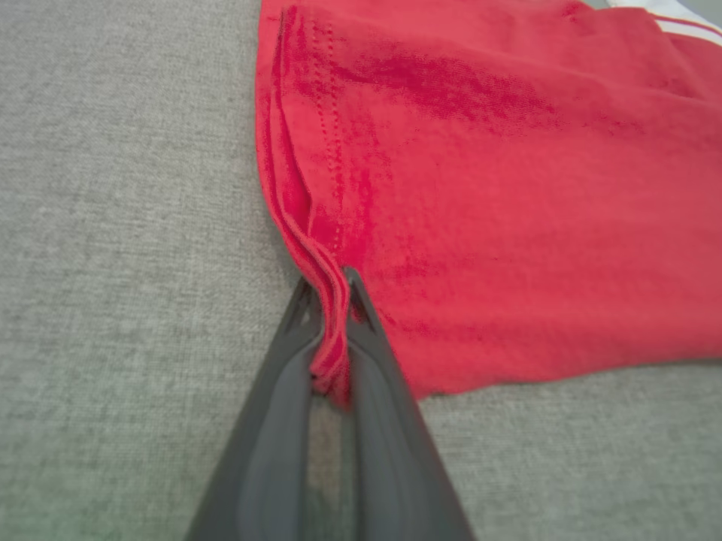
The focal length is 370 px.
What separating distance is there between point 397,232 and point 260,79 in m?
0.07

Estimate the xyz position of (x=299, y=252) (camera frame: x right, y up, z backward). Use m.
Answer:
(-0.015, 0.004, -0.091)

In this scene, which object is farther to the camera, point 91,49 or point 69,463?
point 91,49

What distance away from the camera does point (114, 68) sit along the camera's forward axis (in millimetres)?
112

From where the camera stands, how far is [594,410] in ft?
0.33

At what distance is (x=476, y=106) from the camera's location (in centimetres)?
13.6

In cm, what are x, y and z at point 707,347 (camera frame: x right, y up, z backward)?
(10.3, -2.3, -11.7)

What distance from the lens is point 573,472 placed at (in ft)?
0.30

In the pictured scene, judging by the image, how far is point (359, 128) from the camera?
0.12m

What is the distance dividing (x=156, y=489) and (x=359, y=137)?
4.29 inches

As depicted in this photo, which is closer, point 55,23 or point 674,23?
point 55,23

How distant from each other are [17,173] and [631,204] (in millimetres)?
191

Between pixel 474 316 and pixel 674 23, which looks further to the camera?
pixel 674 23

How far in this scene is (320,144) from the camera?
0.377ft

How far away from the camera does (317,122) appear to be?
0.12 metres

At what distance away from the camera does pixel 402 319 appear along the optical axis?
96 mm

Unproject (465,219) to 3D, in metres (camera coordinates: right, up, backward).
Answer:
(0.032, 0.016, -0.116)

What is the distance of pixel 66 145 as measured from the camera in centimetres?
9.2

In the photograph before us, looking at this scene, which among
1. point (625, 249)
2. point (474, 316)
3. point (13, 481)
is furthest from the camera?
point (625, 249)

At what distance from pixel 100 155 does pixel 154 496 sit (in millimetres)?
87

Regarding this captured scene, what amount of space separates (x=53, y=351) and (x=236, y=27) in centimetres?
14.0

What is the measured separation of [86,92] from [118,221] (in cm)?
5.4

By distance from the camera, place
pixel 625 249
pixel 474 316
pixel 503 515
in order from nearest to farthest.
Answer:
1. pixel 503 515
2. pixel 474 316
3. pixel 625 249
